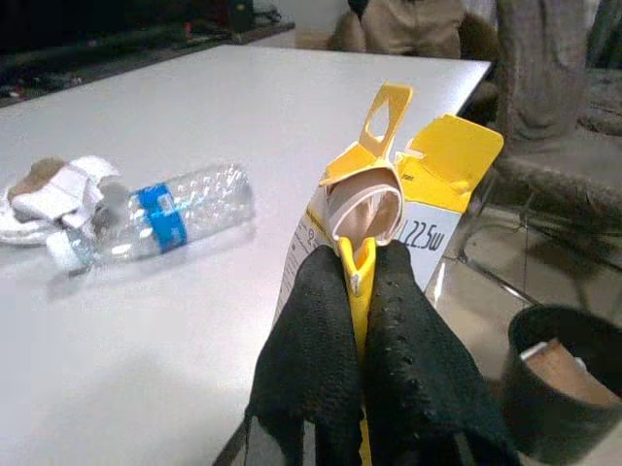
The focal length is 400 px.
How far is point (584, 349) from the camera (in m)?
0.878
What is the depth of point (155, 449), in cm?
19.3
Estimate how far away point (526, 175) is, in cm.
106.7
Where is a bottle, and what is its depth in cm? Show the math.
Position in the image: (160, 217)
Opposite edges: (51, 254), (250, 188)
Size in pixels = √((250 − 51)² + (254 − 188)²) = 210 px
True size ≈ 15.8 cm
Distance from the camera = focal length × true size / size in pixels = 400 × 15.8 / 210 = 30.1 cm
